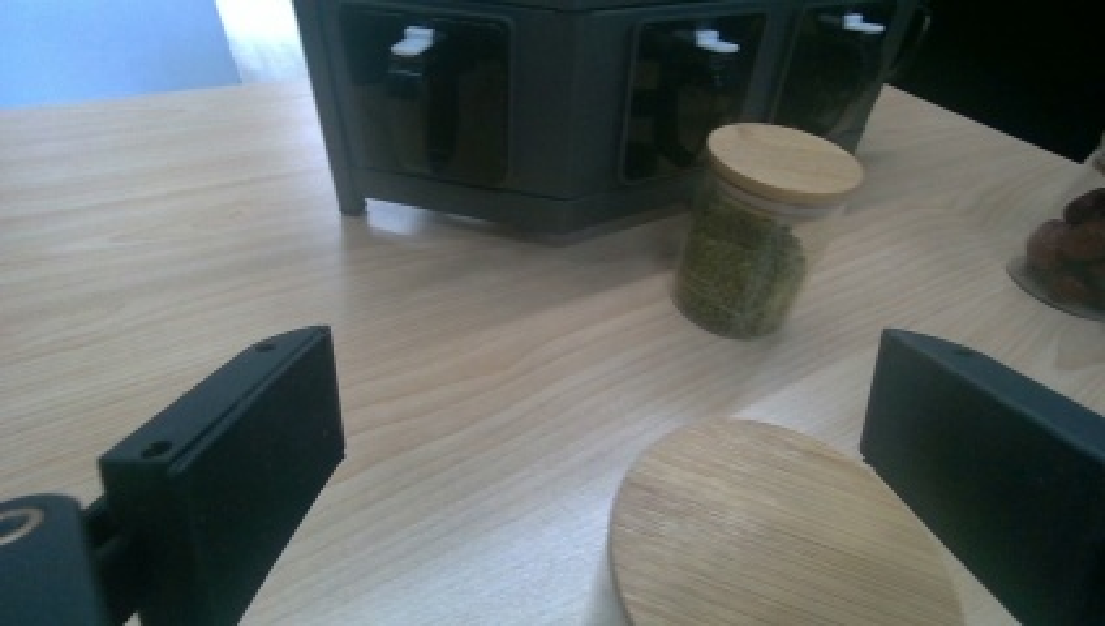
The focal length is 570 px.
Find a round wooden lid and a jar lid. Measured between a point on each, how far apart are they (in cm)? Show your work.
Round wooden lid: at (764, 536), depth ≈ 11.3 cm
Jar lid: at (788, 165), depth ≈ 24.1 cm
Offset in the image plane ≈ 12.3 cm
Depth offset = 24.1 - 11.3 = 12.8 cm
Straight-line distance = sqrt(offset in the image plane^2 + depth offset^2) = sqrt(12.3^2 + 12.8^2) = 17.8 cm
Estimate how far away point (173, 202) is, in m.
0.336
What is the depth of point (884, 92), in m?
0.583
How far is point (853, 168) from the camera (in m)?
0.245
